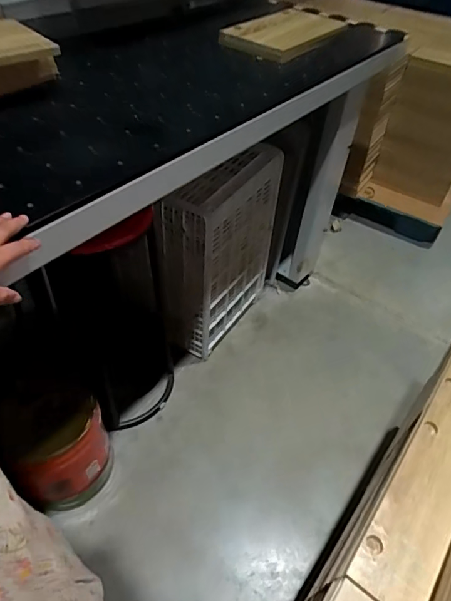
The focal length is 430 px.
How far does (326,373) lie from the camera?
1572mm

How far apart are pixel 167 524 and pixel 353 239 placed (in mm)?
1570

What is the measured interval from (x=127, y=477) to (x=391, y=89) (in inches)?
71.80

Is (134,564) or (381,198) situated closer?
(134,564)

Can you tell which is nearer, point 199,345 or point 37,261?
point 37,261

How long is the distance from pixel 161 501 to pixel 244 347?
2.008 feet

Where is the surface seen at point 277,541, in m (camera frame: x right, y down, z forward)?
(0.142, 0.661, 1.190)

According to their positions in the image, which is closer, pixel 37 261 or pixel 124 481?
pixel 37 261

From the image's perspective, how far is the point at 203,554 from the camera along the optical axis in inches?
45.74

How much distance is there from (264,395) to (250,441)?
0.175 m

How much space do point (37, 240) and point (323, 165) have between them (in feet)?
3.821

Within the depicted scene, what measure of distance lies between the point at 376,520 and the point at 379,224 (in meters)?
1.780

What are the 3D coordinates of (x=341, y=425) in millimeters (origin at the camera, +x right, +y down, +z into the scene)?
(377, 406, 1408)

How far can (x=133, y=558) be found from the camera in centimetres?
111.9

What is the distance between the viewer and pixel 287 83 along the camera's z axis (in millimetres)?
1052

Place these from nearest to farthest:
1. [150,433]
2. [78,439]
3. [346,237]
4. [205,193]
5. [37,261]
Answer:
[37,261]
[78,439]
[205,193]
[150,433]
[346,237]

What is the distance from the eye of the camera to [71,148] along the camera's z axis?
782 mm

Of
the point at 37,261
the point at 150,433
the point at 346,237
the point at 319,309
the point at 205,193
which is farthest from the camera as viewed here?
the point at 346,237

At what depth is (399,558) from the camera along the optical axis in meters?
0.631

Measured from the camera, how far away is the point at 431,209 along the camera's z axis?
84.96 inches

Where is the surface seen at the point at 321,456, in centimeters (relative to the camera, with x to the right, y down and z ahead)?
(30.0, 48.5, 135.3)

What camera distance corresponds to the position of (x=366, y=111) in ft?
5.210

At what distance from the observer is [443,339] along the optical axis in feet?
5.180
